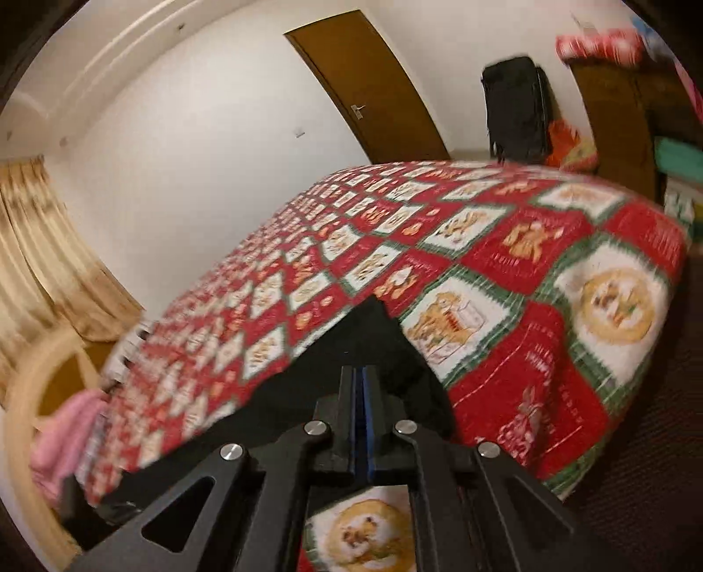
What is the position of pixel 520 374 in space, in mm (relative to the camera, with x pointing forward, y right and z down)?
(110, 80, 35)

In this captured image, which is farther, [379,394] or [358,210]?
[358,210]

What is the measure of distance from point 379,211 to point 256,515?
0.577 m

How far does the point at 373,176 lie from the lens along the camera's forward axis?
2.901 ft

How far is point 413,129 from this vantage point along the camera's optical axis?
2.343 m

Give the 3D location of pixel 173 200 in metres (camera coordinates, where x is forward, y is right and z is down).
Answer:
(1.926, -1.645, -0.923)

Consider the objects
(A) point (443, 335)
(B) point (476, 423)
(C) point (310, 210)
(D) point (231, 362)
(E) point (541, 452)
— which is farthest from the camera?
(C) point (310, 210)

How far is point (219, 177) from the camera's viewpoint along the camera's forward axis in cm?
202.0

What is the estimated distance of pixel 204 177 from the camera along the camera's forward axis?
1964mm

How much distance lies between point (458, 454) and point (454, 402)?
6.4 cm

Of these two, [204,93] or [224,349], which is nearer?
[224,349]

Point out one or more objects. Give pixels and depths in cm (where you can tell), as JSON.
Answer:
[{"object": "pants", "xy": [378, 335]}, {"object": "quilt", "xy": [483, 247], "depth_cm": 20.9}]

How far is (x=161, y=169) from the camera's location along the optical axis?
1769mm

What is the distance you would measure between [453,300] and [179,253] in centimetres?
261.7

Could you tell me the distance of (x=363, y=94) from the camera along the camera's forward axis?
2045 millimetres

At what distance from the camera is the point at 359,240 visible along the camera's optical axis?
1.668 ft

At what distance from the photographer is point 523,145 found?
141.7cm

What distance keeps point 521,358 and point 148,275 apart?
286.4cm
